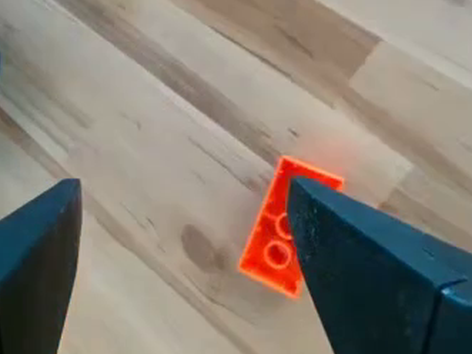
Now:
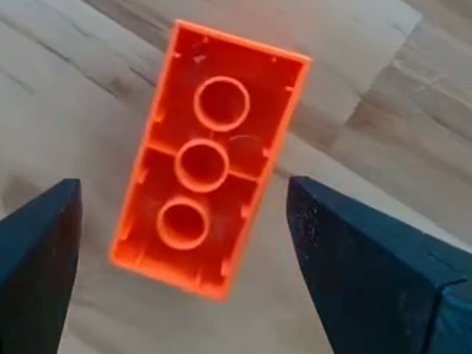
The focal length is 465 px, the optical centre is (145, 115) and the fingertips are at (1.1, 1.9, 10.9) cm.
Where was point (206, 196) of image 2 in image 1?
[290, 241]
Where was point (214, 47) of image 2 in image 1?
[299, 169]
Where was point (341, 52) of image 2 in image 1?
[370, 179]
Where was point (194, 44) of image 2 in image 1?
[290, 167]
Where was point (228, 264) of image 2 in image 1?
[299, 276]
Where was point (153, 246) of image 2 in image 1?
[261, 266]
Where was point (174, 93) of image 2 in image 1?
[278, 189]
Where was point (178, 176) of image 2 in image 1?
[277, 230]
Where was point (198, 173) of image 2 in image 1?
[286, 229]
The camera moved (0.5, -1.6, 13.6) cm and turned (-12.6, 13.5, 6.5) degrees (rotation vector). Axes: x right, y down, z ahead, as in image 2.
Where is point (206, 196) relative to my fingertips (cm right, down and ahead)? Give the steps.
Match in image 1: (290, 241)
Lens distortion: small
With the camera's turn undone = (290, 241) rotated by (12.6, -13.5, -6.5) degrees = (180, 123)
Disparity in y = 123 - 196 = -73 px
Pixels from centre = 123 - 115 = 8 px
Depth = (focal length * move down - pixels from centre * move ahead) / disparity = (465 * (-1.6) - 8 * 13.6) / (-73) = (-744 - 108.8) / (-73) = -852.8 / (-73) = 11.7 cm
Right of the camera = (x - centre x) * depth / focal length = (206 - 145) * 11.7 / 465 = 1.5 cm
Down from the camera = (y - centre y) * depth / focal length = (196 - 115) * 11.7 / 465 = 2.0 cm
From the fingertips = (right, down, depth) - fingertips = (1.5, 2.0, 11.7) - (1.1, 1.9, 10.9) = (0.4, 0.1, 0.8) cm
Is that point where the fingertips would close? maybe
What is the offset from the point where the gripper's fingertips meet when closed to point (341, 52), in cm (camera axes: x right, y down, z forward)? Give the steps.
Match in image 1: (370, 179)
Lens distortion: small
With the camera's turn undone = (370, 179) rotated by (12.6, -13.5, -6.5) degrees = (246, 57)
Disparity in x = 246 - 341 = -95 px
Pixels from centre = 246 - 145 = 101 px
Depth = (focal length * move right - pixels from centre * move ahead) / disparity = (465 * 0.5 - 101 * 13.6) / (-95) = (232.5 - 1373.6) / (-95) = -1141.1 / (-95) = 12.0 cm
Right of the camera = (x - centre x) * depth / focal length = (341 - 145) * 12.0 / 465 = 5.1 cm
Down from the camera = (y - centre y) * depth / focal length = (52 - 115) * 12.0 / 465 = -1.6 cm
From the fingertips = (right, down, depth) - fingertips = (5.1, -1.6, 12.0) - (1.1, 1.9, 10.9) = (4.0, -3.5, 1.1) cm
Is that point where the fingertips would close? no
